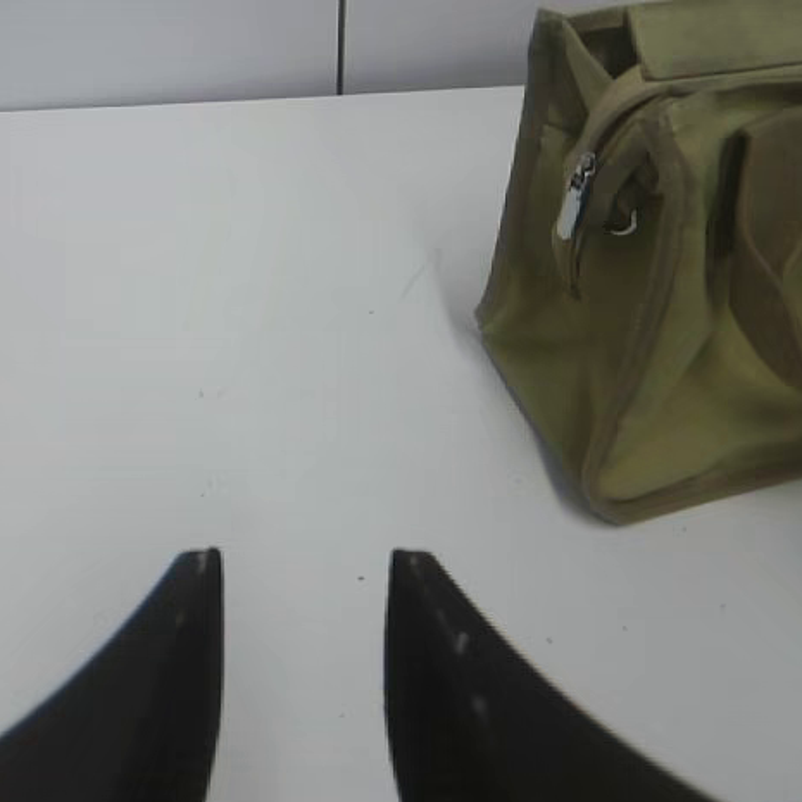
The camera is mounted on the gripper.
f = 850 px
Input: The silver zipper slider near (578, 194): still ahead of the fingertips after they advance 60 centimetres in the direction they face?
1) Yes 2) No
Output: 2)
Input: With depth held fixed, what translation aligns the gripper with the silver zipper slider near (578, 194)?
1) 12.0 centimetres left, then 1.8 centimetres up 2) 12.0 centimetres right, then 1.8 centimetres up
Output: 2)
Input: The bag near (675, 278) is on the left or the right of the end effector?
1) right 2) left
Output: 1)
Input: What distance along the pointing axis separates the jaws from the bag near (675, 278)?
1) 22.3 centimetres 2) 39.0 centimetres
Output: 1)
